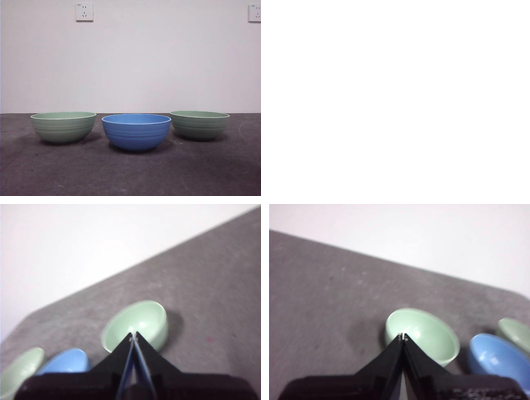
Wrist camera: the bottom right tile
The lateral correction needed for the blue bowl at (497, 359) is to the right.
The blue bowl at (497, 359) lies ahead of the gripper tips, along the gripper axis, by 236 mm.
